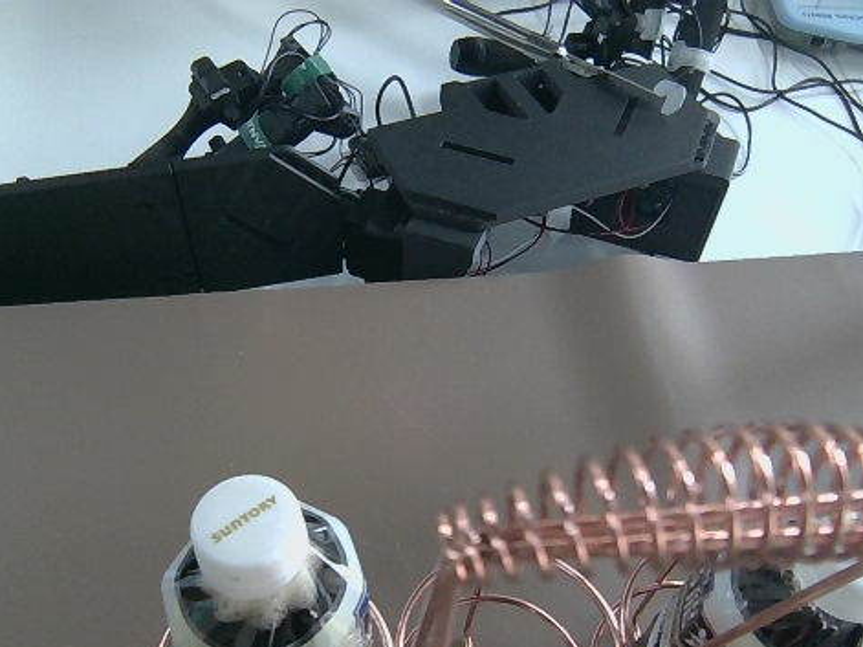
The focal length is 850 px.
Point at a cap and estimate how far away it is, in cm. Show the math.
Location: (250, 539)
Edges: (233, 477), (265, 597)
Span in pixels = √((265 - 233)² + (597 - 477)²) = 124 px
Actual span ≈ 3.5 cm
Distance from the camera = focal length · actual span / span in pixels = 850 · 3.5 / 124 = 24.0 cm
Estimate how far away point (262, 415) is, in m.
0.478
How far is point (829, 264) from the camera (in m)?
0.534
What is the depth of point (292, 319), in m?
0.515
